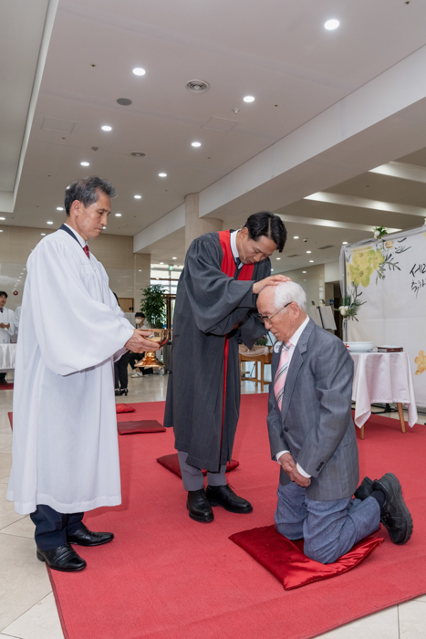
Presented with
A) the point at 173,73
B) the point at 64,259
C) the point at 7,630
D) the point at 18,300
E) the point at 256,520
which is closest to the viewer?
the point at 7,630

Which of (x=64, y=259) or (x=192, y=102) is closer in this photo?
(x=64, y=259)

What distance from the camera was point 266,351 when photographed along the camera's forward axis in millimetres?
8516

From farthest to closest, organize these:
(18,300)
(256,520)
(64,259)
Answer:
1. (18,300)
2. (256,520)
3. (64,259)

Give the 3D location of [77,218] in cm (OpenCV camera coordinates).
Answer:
(-60, -45, 211)

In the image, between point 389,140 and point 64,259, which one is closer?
point 64,259

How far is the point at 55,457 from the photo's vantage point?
1.95 m

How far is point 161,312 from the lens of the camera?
1467 cm

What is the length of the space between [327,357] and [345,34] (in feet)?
15.0

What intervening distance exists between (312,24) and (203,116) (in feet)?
7.75

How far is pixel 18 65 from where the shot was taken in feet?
21.3

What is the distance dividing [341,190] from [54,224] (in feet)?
27.3

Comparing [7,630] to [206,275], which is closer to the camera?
[7,630]

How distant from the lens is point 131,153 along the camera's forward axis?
8445 mm

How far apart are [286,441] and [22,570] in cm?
124

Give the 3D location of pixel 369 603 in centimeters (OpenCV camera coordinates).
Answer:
(56, 102, 171)

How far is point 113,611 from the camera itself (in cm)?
167

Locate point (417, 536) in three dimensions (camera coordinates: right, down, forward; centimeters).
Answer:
(97, 103, 227)

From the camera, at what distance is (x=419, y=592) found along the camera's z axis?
1778 millimetres

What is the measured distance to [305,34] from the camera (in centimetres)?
509

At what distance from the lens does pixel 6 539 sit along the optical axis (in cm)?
232

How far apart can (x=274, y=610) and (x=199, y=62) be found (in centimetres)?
569

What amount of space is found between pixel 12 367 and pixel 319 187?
606 centimetres
